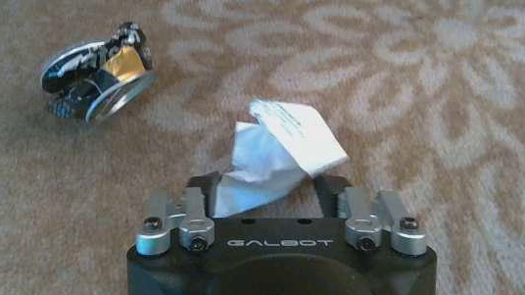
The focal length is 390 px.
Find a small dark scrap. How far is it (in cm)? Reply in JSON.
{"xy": [97, 75], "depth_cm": 22.1}
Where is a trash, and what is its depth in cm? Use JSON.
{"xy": [277, 147], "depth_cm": 20.7}
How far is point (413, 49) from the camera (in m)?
0.28
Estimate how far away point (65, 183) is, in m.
0.24
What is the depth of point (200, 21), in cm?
31.1
